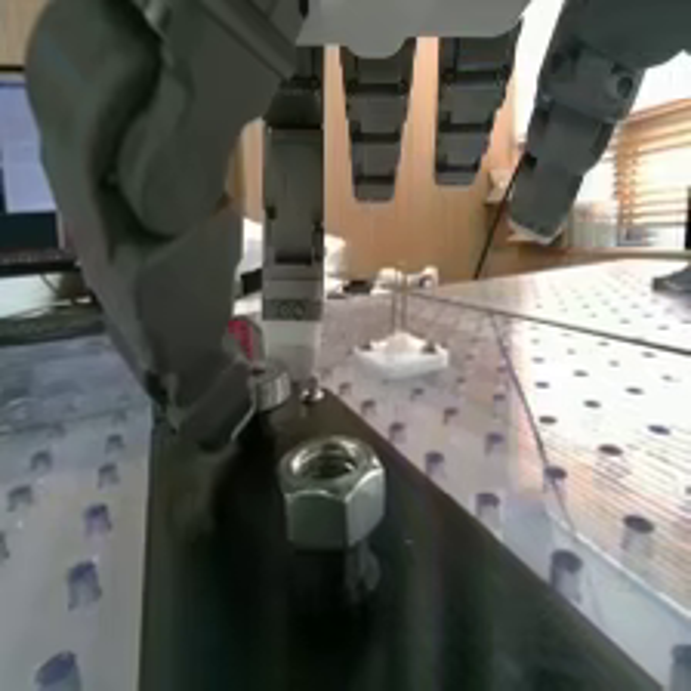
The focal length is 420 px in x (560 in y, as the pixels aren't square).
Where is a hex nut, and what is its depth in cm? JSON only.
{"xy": [334, 488], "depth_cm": 7.3}
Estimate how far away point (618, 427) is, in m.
0.146
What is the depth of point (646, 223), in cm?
255.1
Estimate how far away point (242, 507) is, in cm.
10.5
